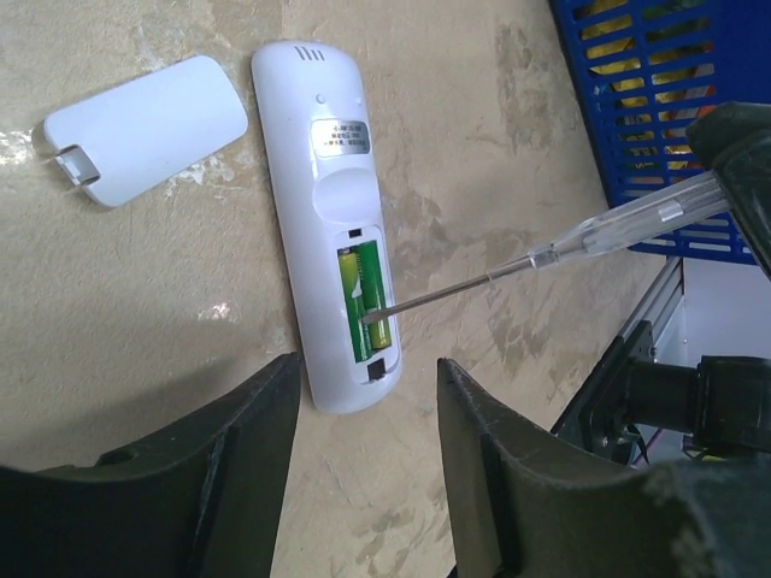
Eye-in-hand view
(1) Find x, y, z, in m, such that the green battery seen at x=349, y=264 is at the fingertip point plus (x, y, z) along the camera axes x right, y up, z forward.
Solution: [-0.008, 0.035, 0.031]
